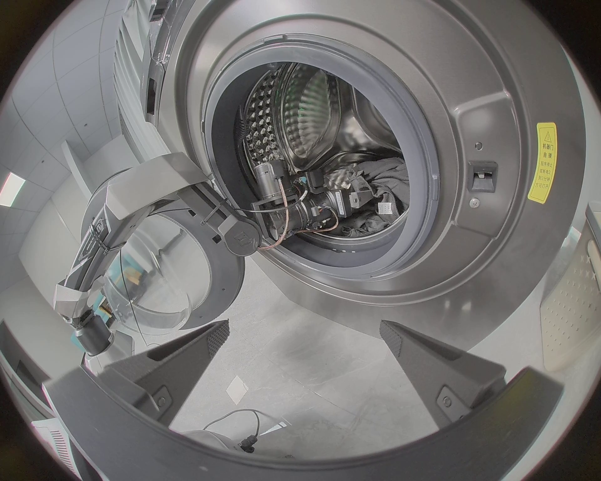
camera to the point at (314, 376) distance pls Its depth is about 0.404 m.
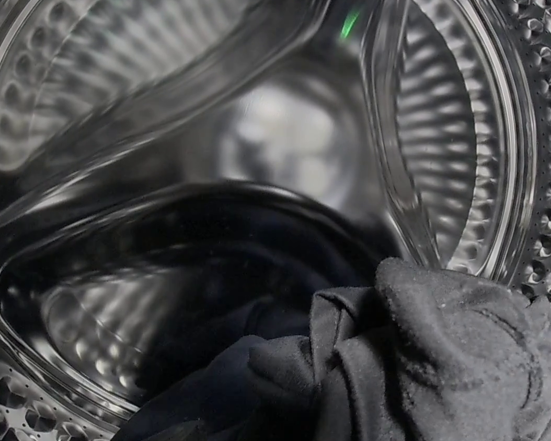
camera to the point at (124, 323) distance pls Its depth is about 0.177 m.
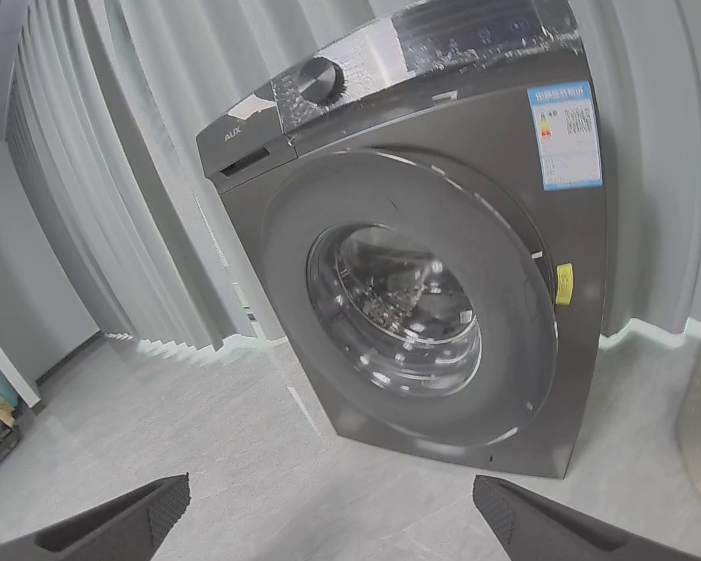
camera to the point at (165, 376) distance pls Its depth is about 1.567 m.
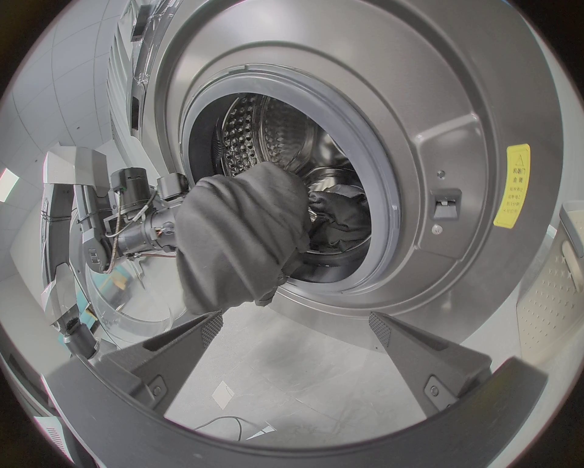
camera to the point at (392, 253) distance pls Its depth is about 0.127 m.
